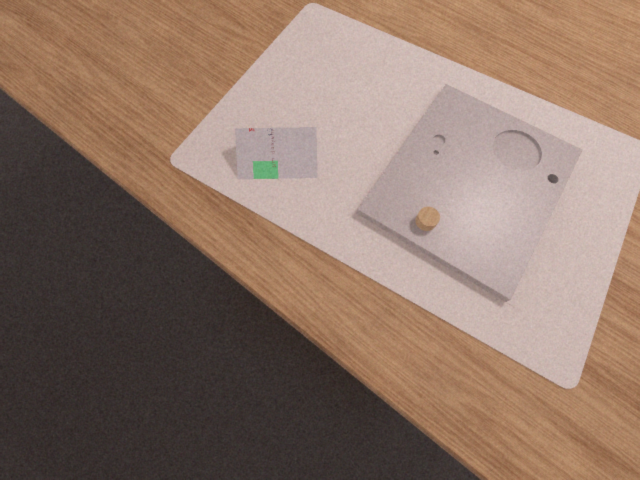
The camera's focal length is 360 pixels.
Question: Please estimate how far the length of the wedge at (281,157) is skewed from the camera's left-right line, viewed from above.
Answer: 1 degree

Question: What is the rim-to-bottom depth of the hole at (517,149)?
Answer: 4mm

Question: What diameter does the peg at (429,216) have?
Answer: 22mm

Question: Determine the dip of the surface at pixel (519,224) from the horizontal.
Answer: 0 degrees

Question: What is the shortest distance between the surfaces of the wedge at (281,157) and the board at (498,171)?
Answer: 58mm

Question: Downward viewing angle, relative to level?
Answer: 68 degrees

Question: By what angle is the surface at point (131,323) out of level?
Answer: 0 degrees

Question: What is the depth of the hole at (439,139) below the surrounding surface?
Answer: 3mm

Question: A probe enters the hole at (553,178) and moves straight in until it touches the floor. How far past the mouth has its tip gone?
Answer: 9mm

